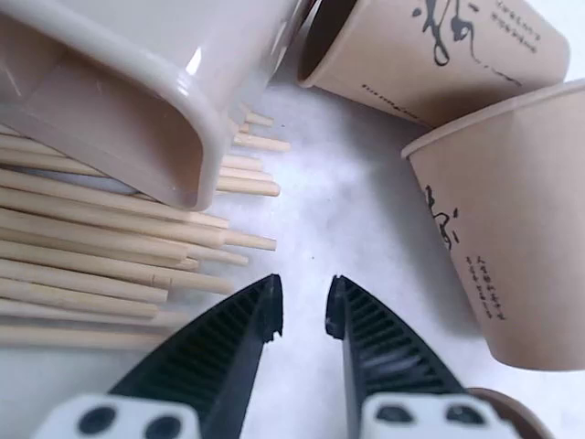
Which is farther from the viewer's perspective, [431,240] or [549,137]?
[431,240]

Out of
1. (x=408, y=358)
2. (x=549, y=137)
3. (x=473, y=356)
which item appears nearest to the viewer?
(x=408, y=358)

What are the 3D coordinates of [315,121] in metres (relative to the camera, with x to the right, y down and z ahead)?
(0.006, -0.043, 0.178)

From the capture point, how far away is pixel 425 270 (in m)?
0.175

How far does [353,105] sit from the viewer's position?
7.33 inches

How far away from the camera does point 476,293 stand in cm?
15.8

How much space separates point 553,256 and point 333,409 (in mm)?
93

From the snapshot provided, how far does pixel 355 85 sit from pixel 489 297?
93mm

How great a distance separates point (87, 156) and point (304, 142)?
82 mm

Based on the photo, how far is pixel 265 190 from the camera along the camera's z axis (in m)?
0.161

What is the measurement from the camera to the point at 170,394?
0.272ft

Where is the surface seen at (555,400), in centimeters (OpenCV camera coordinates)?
(11.0, 7.8, 17.9)

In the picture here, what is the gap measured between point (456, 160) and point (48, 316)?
0.473 feet

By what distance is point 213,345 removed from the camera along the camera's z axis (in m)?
0.099

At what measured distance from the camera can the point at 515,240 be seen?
139 millimetres

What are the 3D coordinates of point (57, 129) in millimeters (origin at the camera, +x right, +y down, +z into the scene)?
(-84, -31, 142)

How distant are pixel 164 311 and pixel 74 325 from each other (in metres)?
0.028

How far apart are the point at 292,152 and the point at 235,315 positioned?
3.28 inches

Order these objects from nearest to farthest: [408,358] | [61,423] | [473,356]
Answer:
[61,423], [408,358], [473,356]

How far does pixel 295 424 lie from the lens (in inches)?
5.89

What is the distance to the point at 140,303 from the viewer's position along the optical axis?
0.138 meters

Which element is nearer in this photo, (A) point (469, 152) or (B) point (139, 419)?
(B) point (139, 419)

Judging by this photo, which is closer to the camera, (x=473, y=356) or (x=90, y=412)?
(x=90, y=412)
